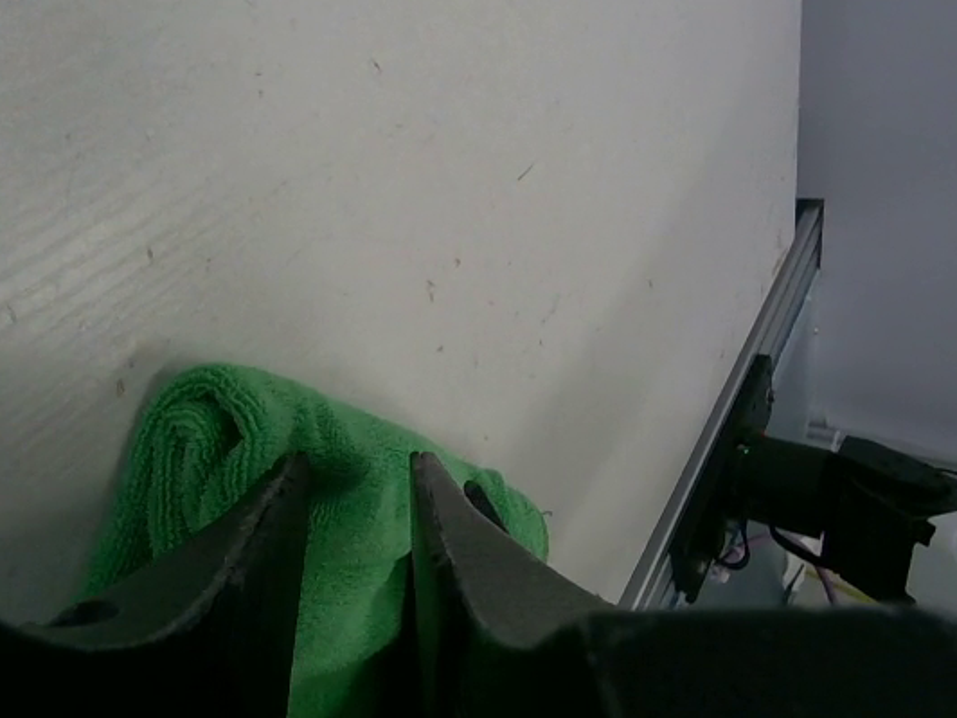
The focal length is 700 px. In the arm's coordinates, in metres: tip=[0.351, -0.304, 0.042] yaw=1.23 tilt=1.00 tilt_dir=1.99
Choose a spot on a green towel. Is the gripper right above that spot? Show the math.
Green towel: pixel (220, 425)
Going straight down, the gripper lands at: (320, 444)
Gap right in the picture ≈ -0.020 m
Gap up in the picture ≈ 0.008 m
Picture right, in the arm's axes = (cos(yaw), sin(yaw)) = (cos(1.23), sin(1.23)) = (0.334, 0.942)
Picture up, in the arm's axes = (-sin(yaw), cos(yaw)) = (-0.942, 0.334)
Move = gap right × picture right + gap up × picture up = -0.020 × (0.334, 0.942) + 0.008 × (-0.942, 0.334) = (-0.014, -0.016) m
Goal = tip + move = (0.351, -0.304) + (-0.014, -0.016) = (0.337, -0.320) m
Distance to move = √((-0.014)² + (-0.016)²) = 0.021 m
Lined up (within 0.02 m)? 0.021 ≥ 0.02, so no
